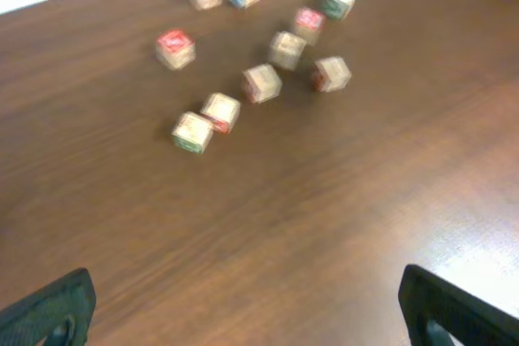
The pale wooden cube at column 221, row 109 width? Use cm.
3.9 centimetres
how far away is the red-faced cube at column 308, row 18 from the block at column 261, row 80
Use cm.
12.4 centimetres
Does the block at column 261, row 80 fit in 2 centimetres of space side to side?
No
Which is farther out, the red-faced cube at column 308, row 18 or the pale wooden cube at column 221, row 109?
The red-faced cube
